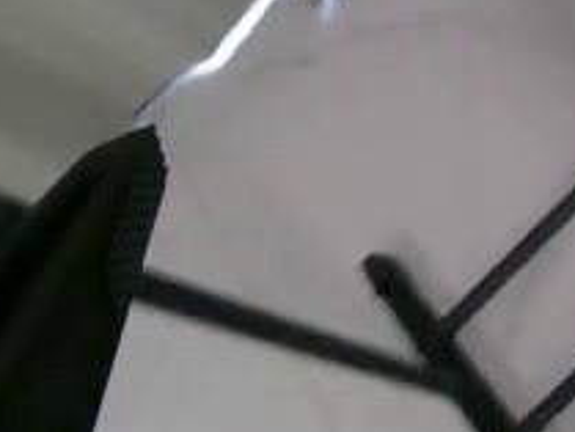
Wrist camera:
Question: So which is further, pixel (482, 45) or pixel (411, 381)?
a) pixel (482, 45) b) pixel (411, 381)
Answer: a

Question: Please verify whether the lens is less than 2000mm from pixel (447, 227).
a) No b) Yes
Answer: b

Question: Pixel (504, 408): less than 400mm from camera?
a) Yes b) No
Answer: b

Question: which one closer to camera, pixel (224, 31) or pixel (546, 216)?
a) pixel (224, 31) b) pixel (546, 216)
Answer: b

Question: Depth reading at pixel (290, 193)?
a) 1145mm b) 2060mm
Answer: a

